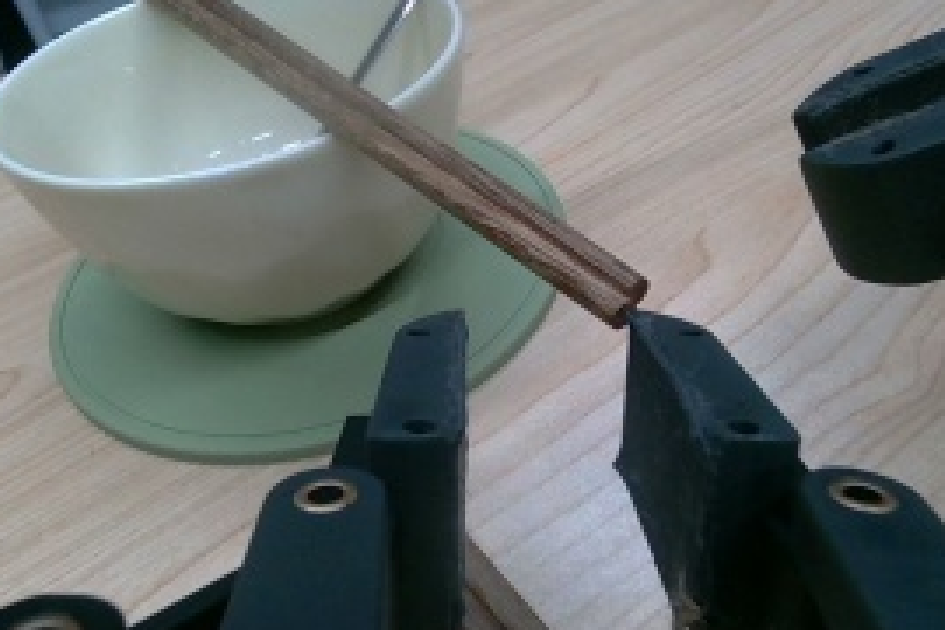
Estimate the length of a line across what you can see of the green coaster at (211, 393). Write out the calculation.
Physical span ≈ 13.7 cm
Edge pixels: (58, 376), (541, 316)
Span in pixels = √((541 − 58)² + (376 − 316)²) = 487 px
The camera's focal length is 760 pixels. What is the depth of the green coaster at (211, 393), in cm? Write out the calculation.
Depth = focal length × physical span ÷ span in pixels = 760 × 13.7 ÷ 487 = 21.4 cm
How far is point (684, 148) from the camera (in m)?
0.264
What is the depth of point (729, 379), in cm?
7.8
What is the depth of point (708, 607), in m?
0.075
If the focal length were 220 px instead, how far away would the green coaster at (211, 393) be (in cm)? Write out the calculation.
Depth = focal length × physical span ÷ span in pixels = 220 × 13.7 ÷ 487 = 6.2 cm
